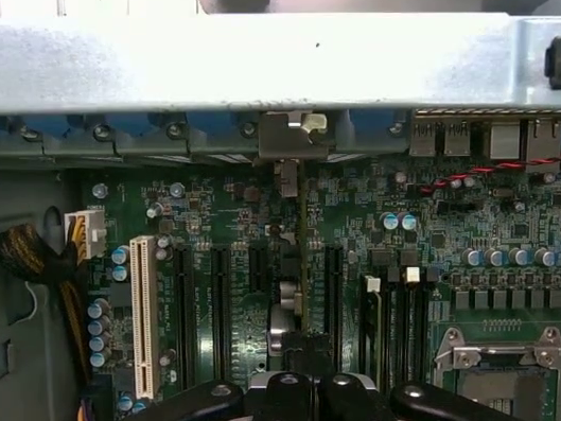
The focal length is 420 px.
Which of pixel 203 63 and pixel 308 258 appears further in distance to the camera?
pixel 308 258

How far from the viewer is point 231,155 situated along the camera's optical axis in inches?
5.36

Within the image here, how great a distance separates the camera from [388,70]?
2.92 inches

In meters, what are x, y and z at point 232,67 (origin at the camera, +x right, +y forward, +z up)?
(-0.008, 0.074, 0.025)

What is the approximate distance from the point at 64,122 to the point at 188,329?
0.152 metres

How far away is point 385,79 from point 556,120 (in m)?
0.165

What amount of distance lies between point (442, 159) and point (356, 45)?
166 mm

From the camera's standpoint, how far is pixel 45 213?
201mm

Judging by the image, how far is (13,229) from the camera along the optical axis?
16.4 centimetres

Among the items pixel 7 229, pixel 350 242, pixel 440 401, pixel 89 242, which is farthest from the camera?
pixel 350 242

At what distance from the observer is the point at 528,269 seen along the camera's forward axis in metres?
0.230

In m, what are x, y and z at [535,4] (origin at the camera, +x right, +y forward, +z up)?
(0.139, 0.225, 0.112)

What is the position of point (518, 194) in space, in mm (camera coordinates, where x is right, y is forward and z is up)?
(130, 226, 9)

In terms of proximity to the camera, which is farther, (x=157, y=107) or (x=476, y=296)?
(x=476, y=296)

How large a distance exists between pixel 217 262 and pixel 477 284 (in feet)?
0.469

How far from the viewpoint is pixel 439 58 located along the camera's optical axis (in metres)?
0.074

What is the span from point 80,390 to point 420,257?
0.663ft

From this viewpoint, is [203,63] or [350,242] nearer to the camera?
[203,63]

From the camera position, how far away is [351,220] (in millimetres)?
227

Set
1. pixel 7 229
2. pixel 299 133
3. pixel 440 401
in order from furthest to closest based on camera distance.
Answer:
pixel 7 229
pixel 299 133
pixel 440 401

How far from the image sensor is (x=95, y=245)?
21.1 cm

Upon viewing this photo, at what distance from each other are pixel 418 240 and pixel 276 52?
0.177 m

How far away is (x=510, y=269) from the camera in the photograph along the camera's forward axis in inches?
9.04
